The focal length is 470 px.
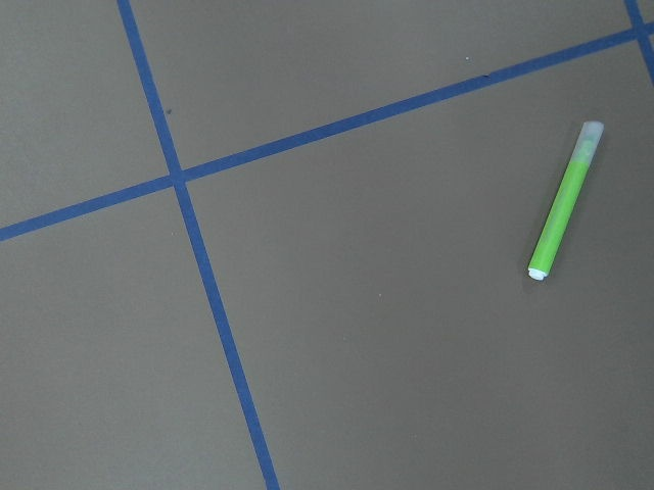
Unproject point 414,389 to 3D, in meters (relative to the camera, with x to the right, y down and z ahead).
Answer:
(0.071, 0.116, 0.386)

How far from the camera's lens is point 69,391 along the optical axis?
1.269ft

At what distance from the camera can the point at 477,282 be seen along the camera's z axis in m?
0.387

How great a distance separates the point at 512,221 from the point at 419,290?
9.5 cm

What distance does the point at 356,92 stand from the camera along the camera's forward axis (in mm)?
391

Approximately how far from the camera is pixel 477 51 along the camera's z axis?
15.41 inches

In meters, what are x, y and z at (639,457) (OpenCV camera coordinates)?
(0.254, 0.172, 0.383)

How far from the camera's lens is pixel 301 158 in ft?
1.281

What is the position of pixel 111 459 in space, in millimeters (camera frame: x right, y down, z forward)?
(-175, 174, 385)

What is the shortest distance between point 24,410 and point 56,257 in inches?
5.05

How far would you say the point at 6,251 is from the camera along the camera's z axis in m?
0.390

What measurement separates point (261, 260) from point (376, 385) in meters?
0.139

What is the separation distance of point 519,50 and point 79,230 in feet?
1.287

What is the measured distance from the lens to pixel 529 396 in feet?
1.262

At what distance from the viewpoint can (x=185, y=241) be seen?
15.33 inches

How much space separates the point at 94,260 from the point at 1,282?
79 mm

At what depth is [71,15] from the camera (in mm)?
394

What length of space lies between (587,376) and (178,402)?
0.333m
